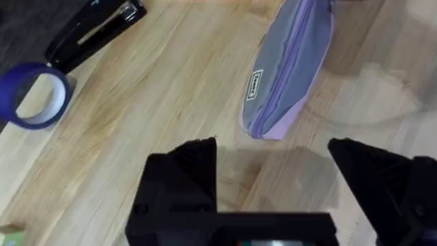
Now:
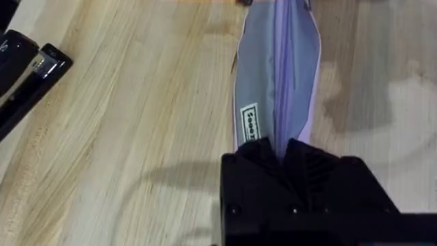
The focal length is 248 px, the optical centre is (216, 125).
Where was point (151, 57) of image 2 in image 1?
[202, 22]
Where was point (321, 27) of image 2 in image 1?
[339, 27]
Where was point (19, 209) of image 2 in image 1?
[92, 105]
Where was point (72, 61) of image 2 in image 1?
[146, 12]
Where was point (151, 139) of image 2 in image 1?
[187, 81]
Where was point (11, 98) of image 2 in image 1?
[102, 29]
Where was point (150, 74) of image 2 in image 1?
[198, 34]
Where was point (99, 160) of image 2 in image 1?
[149, 87]
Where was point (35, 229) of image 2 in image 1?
[100, 120]
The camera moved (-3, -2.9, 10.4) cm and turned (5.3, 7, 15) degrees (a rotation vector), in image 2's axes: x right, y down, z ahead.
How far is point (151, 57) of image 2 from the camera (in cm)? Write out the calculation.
Match in image 1: (202, 22)
Lens distortion: small
Without the rotation = (202, 22) rotated by (-5.3, -7, -15) degrees = (149, 57)
Shift in x = 149 - 151 = -2 px, too small to triangulate
Depth by eye ~ 31.2 cm
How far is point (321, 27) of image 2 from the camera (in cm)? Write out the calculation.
Match in image 1: (339, 27)
Lens distortion: small
Without the rotation = (339, 27) rotated by (-5.3, -7, -15) degrees = (276, 34)
Shift in x = 276 - 321 = -45 px
Pixels from centre = 276 - 216 = 60 px
Depth = (focal length * move right - pixels from centre * move ahead) / shift = (248 * (-3) - 60 * 10.4) / (-45) = (-744 - 624) / (-45) = -1368 / (-45) = 30.4 cm
